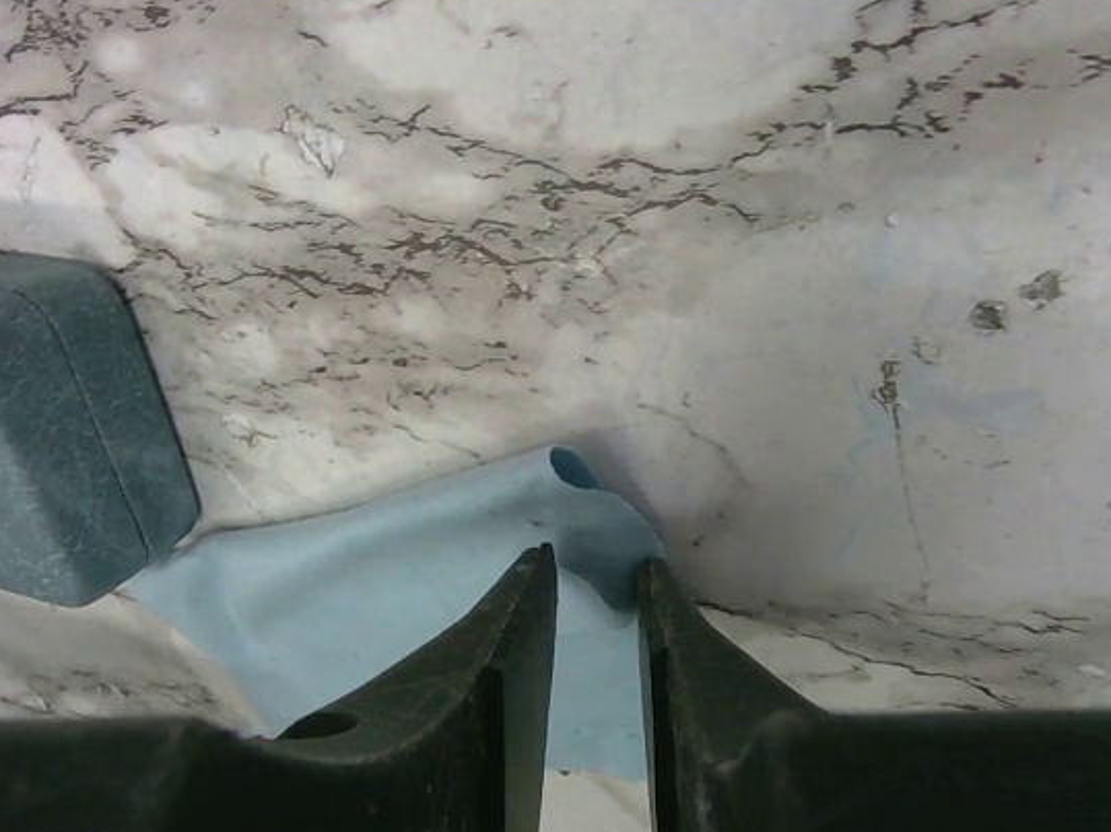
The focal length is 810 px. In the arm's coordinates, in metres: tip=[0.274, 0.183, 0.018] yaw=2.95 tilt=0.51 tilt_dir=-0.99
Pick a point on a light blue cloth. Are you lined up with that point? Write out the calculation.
Light blue cloth: pixel (306, 606)
Where the gripper would land: (604, 561)
Offset right in the picture ≈ -0.077 m
Offset up in the picture ≈ -0.030 m
Picture right, in the arm's axes = (cos(yaw), sin(yaw)) = (cos(2.95), sin(2.95)) = (-0.982, 0.190)
Picture up, in the arm's axes = (-sin(yaw), cos(yaw)) = (-0.190, -0.982)
Move = offset right × picture right + offset up × picture up = -0.077 × (-0.982, 0.190) + (-0.030) × (-0.190, -0.982) = (0.081, 0.015) m
New position = tip + move = (0.274, 0.183) + (0.081, 0.015) = (0.355, 0.198) m
Distance to move = √(0.081² + 0.015²) = 0.082 m
Lined up (within 0.02 m)? 0.082 ≥ 0.02, so no
